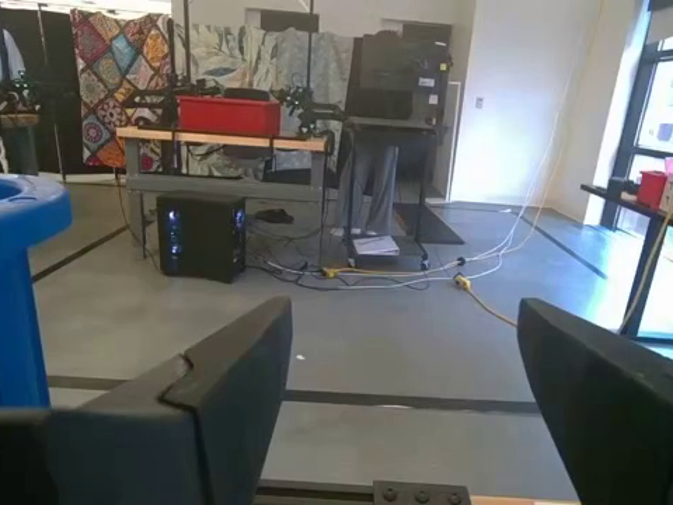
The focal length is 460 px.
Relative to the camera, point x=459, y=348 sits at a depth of 7.1 feet.
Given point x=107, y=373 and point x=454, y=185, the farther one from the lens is point x=454, y=185.
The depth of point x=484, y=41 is 14.8 feet.
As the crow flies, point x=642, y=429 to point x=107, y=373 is 6.7 feet.
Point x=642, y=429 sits 0.2 feet from the camera.
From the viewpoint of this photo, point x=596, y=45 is 14.0 feet away.
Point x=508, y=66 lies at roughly 14.8 feet from the camera.
